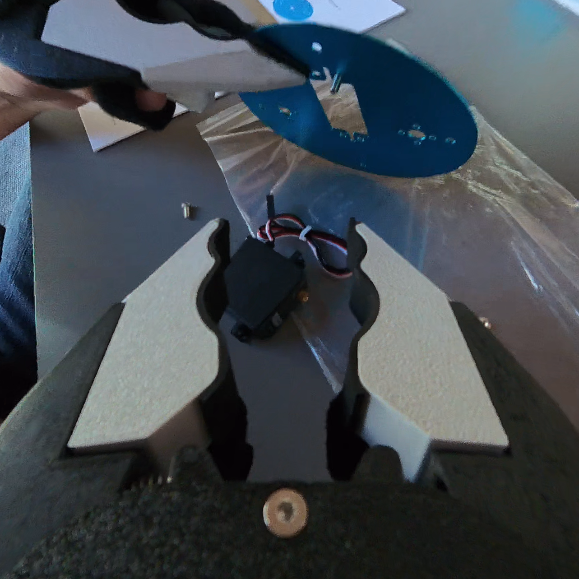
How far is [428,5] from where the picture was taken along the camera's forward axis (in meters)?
0.297

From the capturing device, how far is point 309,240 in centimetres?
21.0

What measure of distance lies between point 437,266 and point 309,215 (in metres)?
0.080

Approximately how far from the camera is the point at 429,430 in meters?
0.065

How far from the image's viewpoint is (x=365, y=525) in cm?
5.1

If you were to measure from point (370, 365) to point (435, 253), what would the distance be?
14.5 cm

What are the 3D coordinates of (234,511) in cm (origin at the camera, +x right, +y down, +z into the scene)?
(-0.7, 3.0, 5.2)

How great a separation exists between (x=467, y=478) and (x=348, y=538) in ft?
0.074

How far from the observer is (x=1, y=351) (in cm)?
36.3

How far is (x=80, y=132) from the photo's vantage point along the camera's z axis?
11.18 inches

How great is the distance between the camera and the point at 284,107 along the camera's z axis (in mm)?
176

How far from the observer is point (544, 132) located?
226 millimetres

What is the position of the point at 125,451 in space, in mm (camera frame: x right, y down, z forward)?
(-28, 27, 64)

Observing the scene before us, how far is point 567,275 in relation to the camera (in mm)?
187

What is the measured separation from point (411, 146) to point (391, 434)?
0.143 m

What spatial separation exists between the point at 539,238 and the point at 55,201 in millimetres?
313

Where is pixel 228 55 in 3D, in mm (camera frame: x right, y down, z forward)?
(-23, -91, 134)
